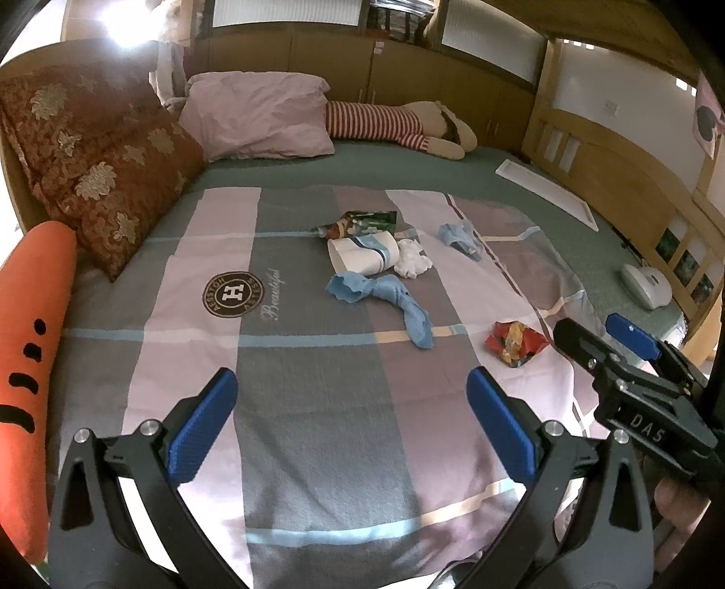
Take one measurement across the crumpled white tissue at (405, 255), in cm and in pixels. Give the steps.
True size ≈ 6.0 cm
Edge pixels: (397, 241), (418, 275)
Size in pixels = √((418 - 397)² + (275 - 241)²) = 40 px
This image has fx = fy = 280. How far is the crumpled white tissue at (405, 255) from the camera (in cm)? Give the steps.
Depth = focal length × true size / size in pixels = 280 × 6.0 / 40 = 42.0 cm
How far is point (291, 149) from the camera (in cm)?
68.6
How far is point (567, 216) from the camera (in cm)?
76.5
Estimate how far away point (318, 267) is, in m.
0.390
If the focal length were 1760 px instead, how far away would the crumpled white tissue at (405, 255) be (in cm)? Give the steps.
Depth = focal length × true size / size in pixels = 1760 × 6.0 / 40 = 264.0 cm
